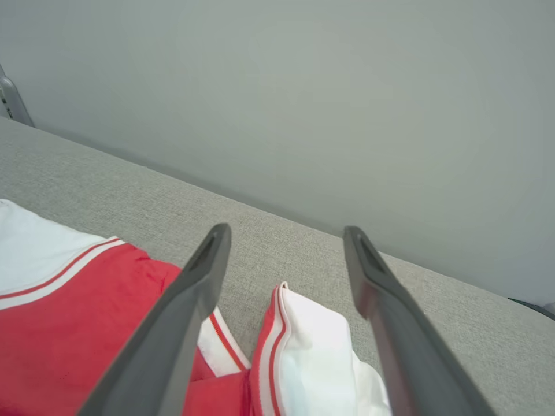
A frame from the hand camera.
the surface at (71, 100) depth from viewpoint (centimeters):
55.9
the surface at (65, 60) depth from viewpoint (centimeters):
49.4
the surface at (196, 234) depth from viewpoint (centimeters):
25.8
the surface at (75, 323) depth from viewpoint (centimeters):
17.9
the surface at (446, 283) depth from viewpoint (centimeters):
28.7
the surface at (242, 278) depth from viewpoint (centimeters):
23.3
